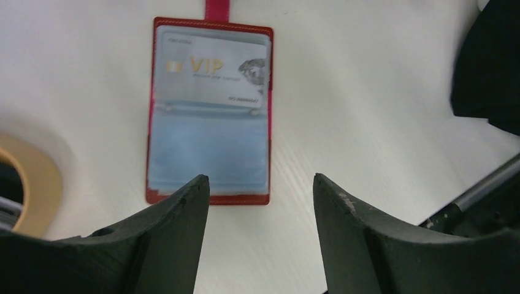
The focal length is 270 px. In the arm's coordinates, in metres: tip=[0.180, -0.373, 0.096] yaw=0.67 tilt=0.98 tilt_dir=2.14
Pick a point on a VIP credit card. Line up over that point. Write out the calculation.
VIP credit card: pixel (210, 70)
Going straight down, the gripper lands at: (247, 177)
Offset right in the picture ≈ -0.032 m
Offset up in the picture ≈ 0.090 m
Picture right, in the arm's axes = (cos(yaw), sin(yaw)) = (cos(0.67), sin(0.67)) = (0.784, 0.621)
Picture up, in the arm's axes = (-sin(yaw), cos(yaw)) = (-0.621, 0.784)
Move = offset right * picture right + offset up * picture up = -0.032 * (0.784, 0.621) + 0.090 * (-0.621, 0.784) = (-0.081, 0.051) m
New position = tip + move = (0.180, -0.373) + (-0.081, 0.051) = (0.099, -0.322) m
Length of the move = sqrt((-0.081)^2 + 0.051^2) = 0.096 m
Lined up before moving (within 0.02 m)? 0.096 >= 0.02, so no
